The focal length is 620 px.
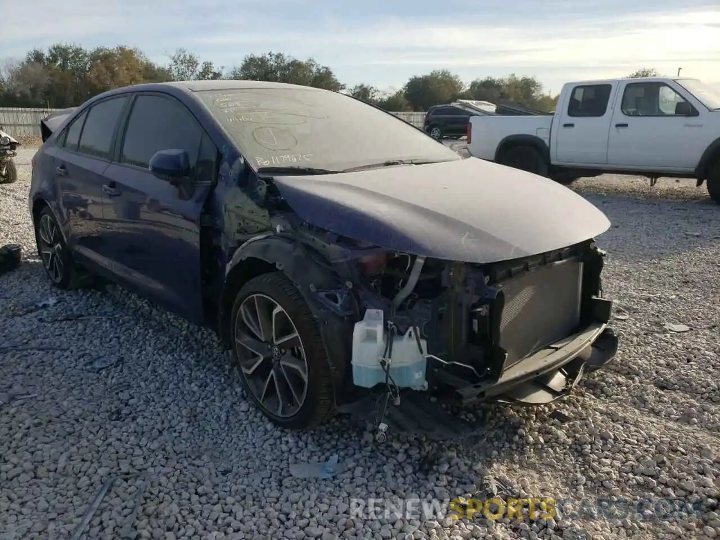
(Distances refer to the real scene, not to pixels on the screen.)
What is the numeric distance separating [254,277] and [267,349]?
40 centimetres

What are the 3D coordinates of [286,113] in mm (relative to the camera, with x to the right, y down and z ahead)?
(-469, -998, 3977)

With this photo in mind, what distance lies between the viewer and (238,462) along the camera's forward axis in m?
3.07

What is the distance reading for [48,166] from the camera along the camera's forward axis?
211 inches

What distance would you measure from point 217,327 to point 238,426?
2.10 ft

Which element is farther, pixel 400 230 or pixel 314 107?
pixel 314 107

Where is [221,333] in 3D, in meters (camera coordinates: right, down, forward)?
(-0.81, 0.37, 3.62)

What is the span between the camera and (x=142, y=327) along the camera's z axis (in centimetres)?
470

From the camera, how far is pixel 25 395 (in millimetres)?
3715

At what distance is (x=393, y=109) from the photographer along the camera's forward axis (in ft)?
148

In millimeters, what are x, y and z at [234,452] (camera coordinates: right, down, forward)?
(-634, 925, 3150)

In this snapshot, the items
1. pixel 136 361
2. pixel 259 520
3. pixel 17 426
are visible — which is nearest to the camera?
pixel 259 520

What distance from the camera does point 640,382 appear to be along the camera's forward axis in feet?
12.5

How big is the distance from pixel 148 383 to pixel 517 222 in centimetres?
242

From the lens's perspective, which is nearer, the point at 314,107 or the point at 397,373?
the point at 397,373

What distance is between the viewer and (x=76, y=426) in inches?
133

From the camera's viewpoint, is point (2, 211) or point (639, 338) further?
point (2, 211)

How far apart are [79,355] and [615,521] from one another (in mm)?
3437

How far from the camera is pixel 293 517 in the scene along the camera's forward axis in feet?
8.74

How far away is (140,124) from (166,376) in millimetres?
1732

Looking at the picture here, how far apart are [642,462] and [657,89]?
8.62m

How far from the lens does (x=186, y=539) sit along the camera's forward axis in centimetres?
256

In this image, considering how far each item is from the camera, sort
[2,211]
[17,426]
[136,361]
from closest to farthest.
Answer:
1. [17,426]
2. [136,361]
3. [2,211]
